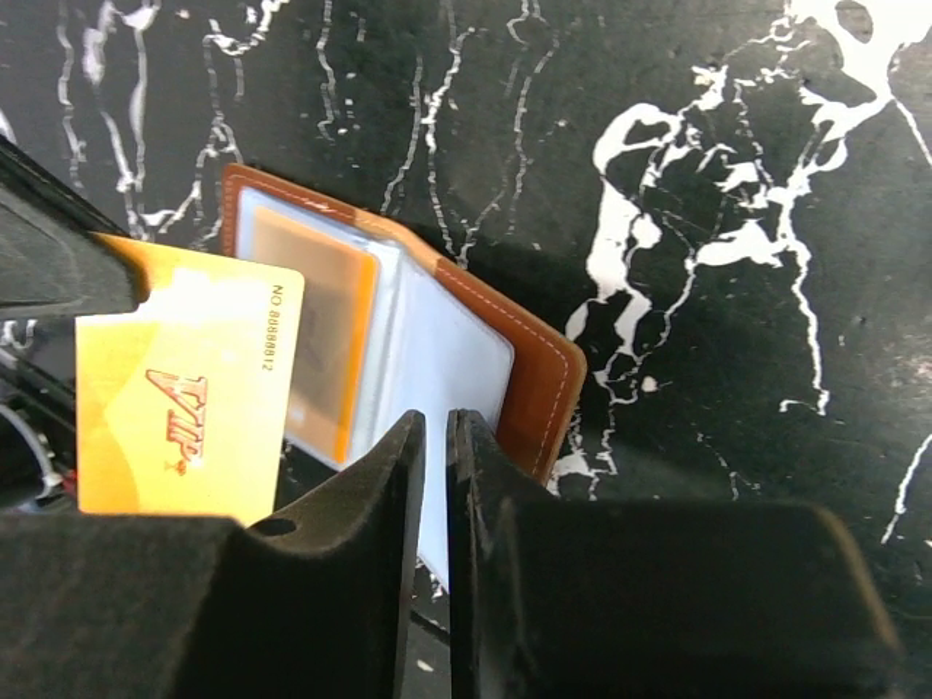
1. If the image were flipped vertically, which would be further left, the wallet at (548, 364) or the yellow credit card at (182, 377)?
the yellow credit card
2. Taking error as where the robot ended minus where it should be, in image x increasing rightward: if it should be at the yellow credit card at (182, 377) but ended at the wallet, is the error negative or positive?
positive
